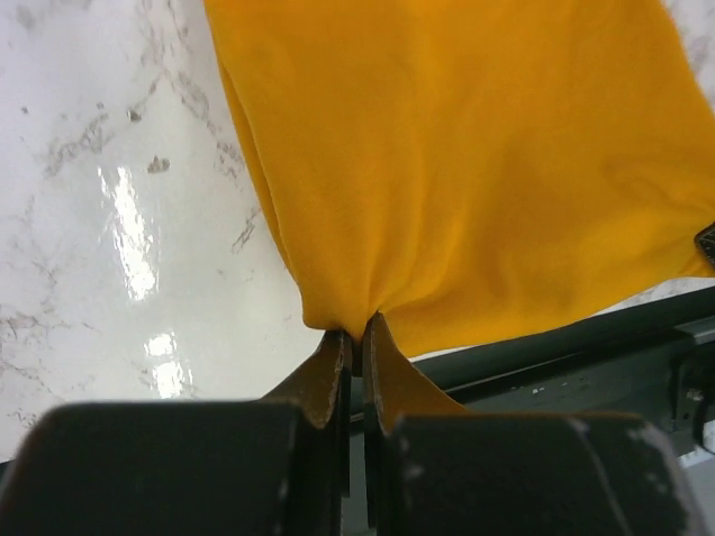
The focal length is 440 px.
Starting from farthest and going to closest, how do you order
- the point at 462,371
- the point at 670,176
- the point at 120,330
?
the point at 462,371
the point at 120,330
the point at 670,176

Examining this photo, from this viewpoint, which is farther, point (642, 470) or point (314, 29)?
point (314, 29)

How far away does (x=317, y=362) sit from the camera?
102mm

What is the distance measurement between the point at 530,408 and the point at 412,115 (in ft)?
0.74

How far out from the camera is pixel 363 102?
0.21m

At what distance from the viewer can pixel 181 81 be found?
0.705 feet

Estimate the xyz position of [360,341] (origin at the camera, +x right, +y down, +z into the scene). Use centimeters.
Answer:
(0.1, 2.0, 12.2)

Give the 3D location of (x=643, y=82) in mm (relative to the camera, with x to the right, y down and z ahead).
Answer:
(148, -96, 224)

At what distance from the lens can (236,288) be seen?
0.800 feet

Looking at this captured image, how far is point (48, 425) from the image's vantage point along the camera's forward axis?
0.03 m

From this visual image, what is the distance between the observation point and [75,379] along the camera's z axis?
230mm

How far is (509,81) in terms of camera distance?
240 millimetres

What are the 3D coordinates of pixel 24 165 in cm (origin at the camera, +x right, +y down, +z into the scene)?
(-15.4, -4.7, 20.4)

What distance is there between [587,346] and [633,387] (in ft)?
0.19

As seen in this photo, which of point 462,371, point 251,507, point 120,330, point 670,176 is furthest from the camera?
point 462,371

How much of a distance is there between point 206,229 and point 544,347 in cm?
24.7

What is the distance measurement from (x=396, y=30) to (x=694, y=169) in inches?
6.05

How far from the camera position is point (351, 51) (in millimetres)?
210

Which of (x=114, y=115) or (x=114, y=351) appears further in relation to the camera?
(x=114, y=351)

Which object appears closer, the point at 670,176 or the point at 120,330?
the point at 670,176

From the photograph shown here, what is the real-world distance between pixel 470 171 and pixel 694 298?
26.8 centimetres

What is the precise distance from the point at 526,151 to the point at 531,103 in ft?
0.10

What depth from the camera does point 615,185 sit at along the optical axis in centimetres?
20.9
